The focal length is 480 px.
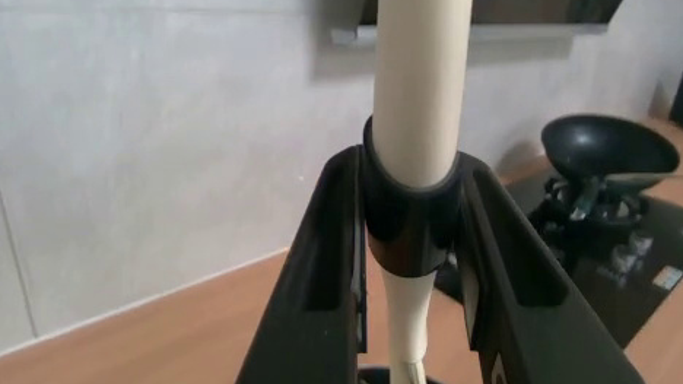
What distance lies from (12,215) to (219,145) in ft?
0.800

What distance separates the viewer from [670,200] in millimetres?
966

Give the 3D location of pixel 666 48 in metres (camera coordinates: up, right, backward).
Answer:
(0.463, 1.048, -1.441)

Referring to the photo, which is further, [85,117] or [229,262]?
[229,262]

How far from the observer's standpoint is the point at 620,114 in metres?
1.416

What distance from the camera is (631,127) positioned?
3.158ft

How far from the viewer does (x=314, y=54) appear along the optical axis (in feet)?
2.274

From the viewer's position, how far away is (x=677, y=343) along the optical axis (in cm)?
60.2

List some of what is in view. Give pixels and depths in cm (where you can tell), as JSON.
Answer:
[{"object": "cooktop", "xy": [638, 235], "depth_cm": 79.4}, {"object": "handle", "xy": [418, 66]}, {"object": "black wok", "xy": [612, 151], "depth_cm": 96.5}]

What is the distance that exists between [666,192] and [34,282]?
1159 millimetres

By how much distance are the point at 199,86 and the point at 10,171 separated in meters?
0.220

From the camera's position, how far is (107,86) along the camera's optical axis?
535mm

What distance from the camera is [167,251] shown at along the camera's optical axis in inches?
26.22

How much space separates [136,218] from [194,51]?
22.2 cm

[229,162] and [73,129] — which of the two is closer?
[73,129]

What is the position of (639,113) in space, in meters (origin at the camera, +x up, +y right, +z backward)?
(0.264, 0.996, -1.503)

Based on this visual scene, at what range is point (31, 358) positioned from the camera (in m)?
0.559

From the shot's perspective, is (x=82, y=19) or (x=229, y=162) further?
(x=229, y=162)
